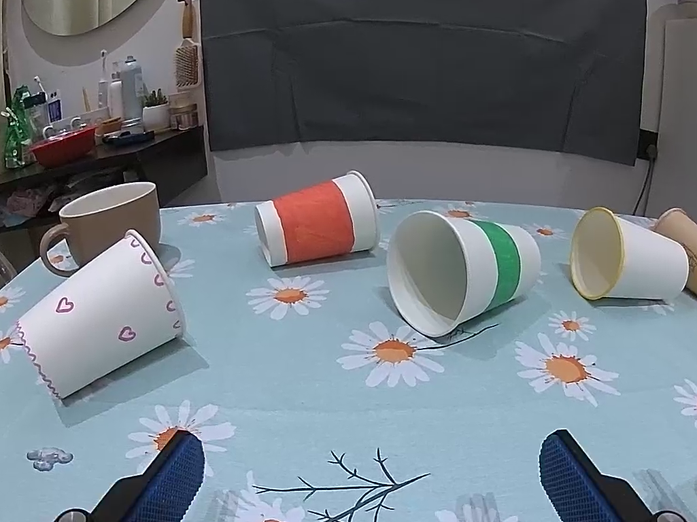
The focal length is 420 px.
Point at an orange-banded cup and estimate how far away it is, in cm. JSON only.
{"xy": [317, 228], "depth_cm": 32.1}
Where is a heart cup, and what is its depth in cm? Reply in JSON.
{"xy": [103, 327], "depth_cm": 18.9}
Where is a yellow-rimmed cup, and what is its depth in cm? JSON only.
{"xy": [630, 266], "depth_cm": 26.2}
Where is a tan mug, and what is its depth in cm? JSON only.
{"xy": [113, 228], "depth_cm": 30.4}
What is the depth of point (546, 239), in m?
0.42
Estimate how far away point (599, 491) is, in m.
0.08
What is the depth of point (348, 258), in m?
0.36
